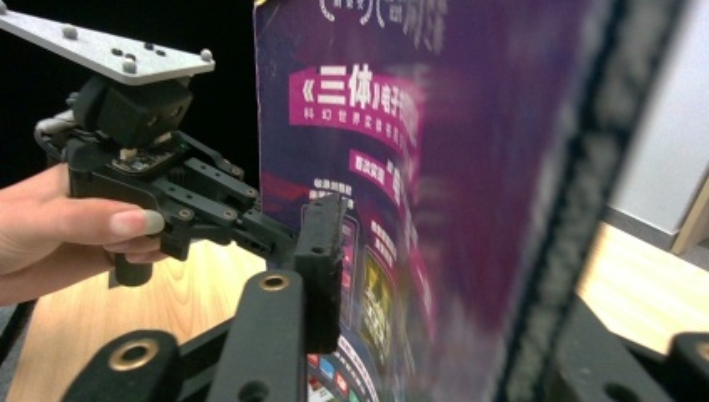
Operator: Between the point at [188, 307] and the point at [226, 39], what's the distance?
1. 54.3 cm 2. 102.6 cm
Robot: 2.
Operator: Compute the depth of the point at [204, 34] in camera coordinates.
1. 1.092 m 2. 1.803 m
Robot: 1.
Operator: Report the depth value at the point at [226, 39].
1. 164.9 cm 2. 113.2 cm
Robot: 2.
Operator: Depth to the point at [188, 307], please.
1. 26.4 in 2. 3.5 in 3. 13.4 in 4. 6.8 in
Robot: 3.
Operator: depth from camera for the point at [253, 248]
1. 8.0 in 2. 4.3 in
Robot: 1.
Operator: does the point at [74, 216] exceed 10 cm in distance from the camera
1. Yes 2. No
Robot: 1.
